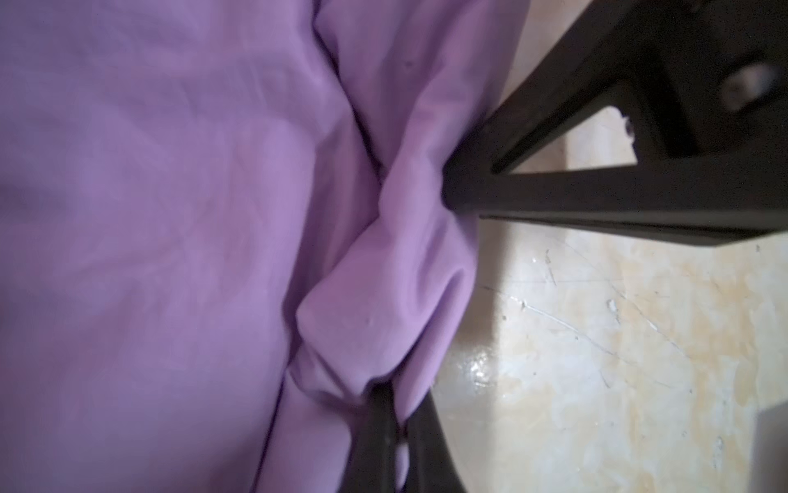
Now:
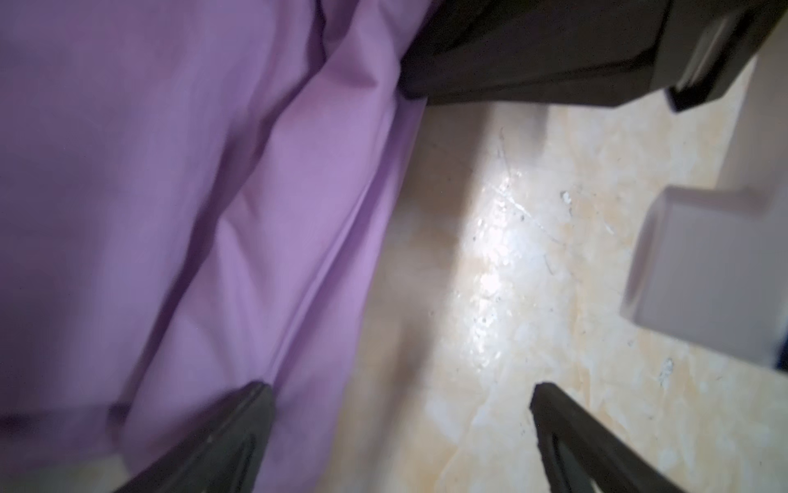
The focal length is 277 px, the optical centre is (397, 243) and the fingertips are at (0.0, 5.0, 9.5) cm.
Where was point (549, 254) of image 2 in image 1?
[604, 368]
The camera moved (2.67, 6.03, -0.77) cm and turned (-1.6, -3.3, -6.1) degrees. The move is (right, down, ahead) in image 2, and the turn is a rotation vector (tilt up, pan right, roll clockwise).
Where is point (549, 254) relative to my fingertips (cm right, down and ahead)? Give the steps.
Same point in image 1: (604, 368)
Lens distortion: small
Corrected for the turn = (604, 368) rotated by (1.6, 3.3, 6.1) degrees = (612, 387)
Shift in y = 387 - 254 = 133 px
Pixels from centre = 387 - 243 = 144 px
Depth = (focal length × move down - pixels from centre × move ahead) / shift = (277 × 6.03 - 144 × (-0.77)) / 133 = (1670.31 - (-110.88)) / 133 = 1781.19 / 133 = 13.4 cm
Right of the camera = (x - centre x) × depth / focal length = (549 - 397) × 13.4 / 277 = 7.4 cm
Down from the camera = (y - centre y) × depth / focal length = (254 - 243) × 13.4 / 277 = 0.5 cm
Offset = (right, down, depth) - fingertips = (7.4, 0.5, 13.4) - (0.0, 5.0, 9.5) = (7.4, -4.5, 3.9) cm
If I closed now, would that point be between the fingertips? no
